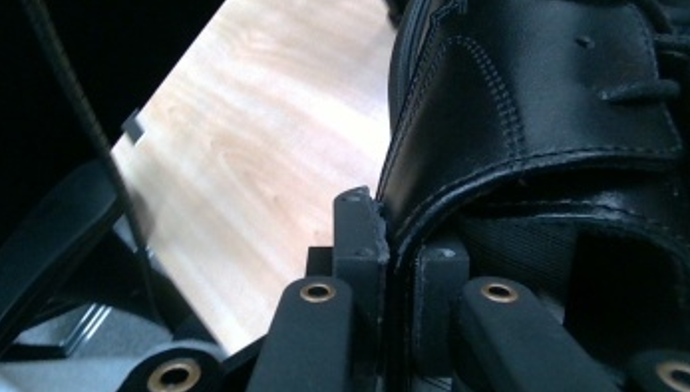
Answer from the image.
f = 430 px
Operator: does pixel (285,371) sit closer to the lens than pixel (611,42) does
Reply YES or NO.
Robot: YES
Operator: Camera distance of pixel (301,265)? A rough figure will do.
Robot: approx. 363 mm
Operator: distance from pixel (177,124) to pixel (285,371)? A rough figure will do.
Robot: approx. 495 mm
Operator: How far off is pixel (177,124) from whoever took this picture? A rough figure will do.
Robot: approx. 502 mm
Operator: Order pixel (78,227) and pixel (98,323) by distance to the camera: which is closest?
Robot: pixel (78,227)
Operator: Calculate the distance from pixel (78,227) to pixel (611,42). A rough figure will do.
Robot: approx. 456 mm
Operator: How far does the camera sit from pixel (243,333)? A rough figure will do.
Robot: approx. 366 mm
